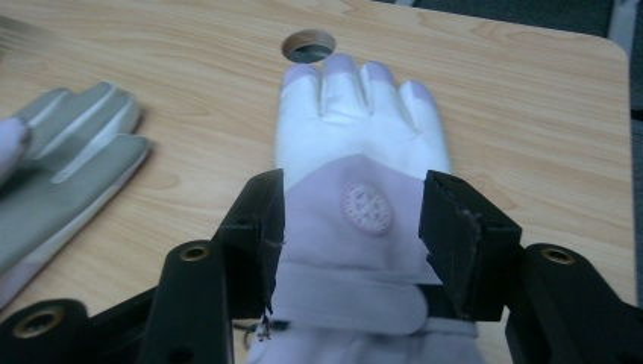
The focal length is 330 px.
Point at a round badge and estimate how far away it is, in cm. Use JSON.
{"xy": [364, 207], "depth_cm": 16.7}
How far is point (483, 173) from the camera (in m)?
0.215
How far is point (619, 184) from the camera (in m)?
0.203
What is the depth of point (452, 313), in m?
0.140
